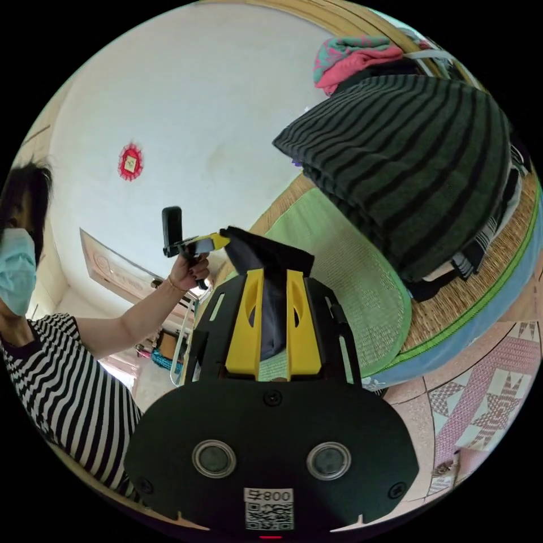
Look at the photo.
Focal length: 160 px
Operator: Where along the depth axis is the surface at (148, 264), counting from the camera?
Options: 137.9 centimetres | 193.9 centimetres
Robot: 137.9 centimetres
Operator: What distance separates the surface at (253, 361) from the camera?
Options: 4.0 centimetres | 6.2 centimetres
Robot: 6.2 centimetres
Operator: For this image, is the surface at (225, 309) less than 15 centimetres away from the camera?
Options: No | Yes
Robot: Yes
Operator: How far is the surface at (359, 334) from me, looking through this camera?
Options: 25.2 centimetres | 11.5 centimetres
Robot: 25.2 centimetres
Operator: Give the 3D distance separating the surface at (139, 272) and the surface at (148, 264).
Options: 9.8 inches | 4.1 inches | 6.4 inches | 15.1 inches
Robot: 9.8 inches
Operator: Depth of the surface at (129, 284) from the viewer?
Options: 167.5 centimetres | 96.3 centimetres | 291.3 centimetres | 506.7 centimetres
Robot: 167.5 centimetres
